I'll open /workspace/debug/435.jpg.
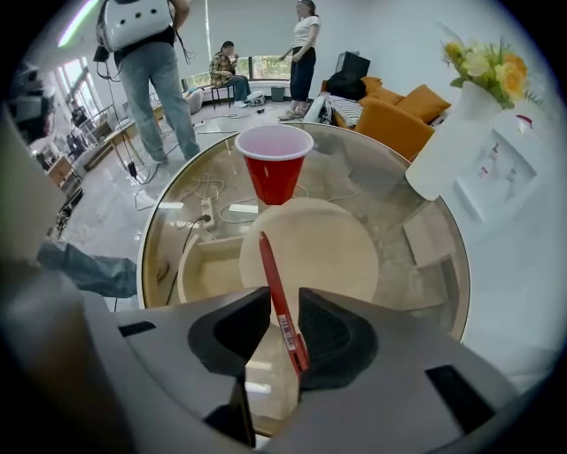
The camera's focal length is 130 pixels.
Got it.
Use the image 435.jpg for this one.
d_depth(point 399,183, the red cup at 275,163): 17.7cm
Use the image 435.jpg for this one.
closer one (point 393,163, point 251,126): Point 393,163
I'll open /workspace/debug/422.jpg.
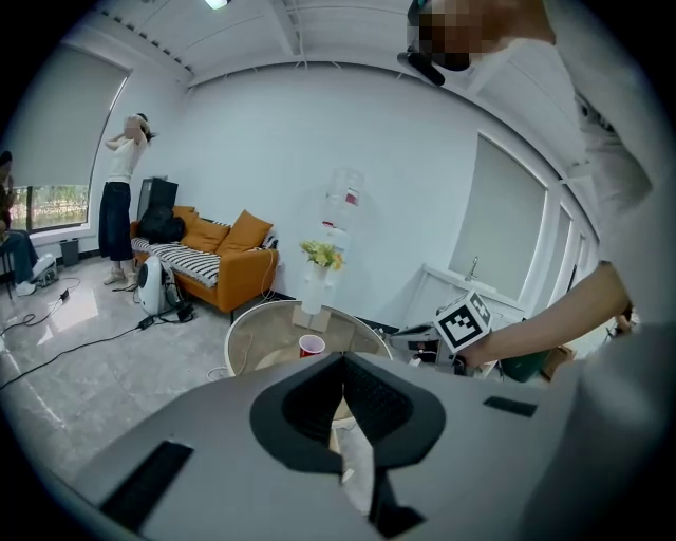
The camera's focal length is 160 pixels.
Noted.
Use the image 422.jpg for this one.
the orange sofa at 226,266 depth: 85.3cm
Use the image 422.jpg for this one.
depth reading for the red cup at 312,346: 44.0cm
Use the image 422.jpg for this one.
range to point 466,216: 124.1cm
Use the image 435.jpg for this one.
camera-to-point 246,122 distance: 139.7cm
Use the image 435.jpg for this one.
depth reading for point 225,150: 26.7cm
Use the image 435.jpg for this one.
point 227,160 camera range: 27.2cm
